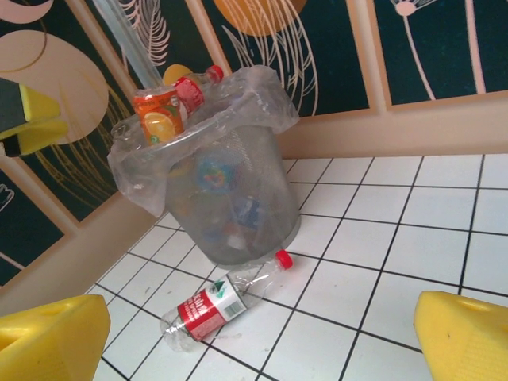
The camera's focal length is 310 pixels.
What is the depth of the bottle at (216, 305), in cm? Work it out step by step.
Physical size ≈ 22.5 cm
Edges: (165, 340), (289, 258)
Size in the image = √((289 − 165)² + (340 − 258)²) = 149 px
Distance = focal length × physical size / size in the image = 310 × 22.5 / 149 = 46.8 cm
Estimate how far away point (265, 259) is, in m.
0.568
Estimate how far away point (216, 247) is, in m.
0.557
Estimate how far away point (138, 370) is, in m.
0.491
